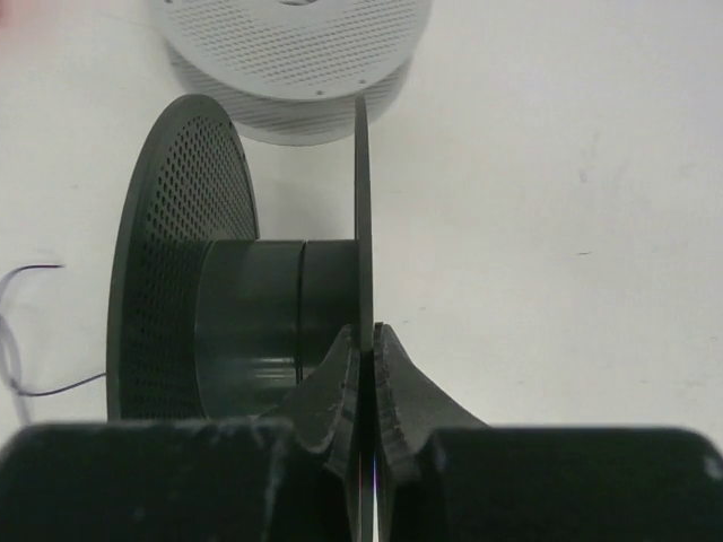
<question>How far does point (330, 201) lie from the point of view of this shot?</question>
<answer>Somewhere near 37.5 cm.</answer>
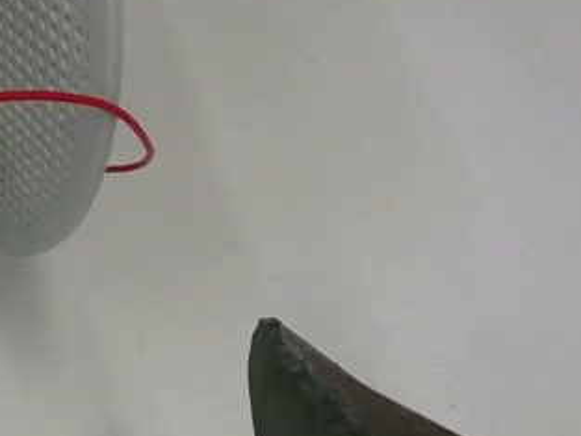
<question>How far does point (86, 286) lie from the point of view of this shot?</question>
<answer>Somewhere near 33.0 cm.</answer>
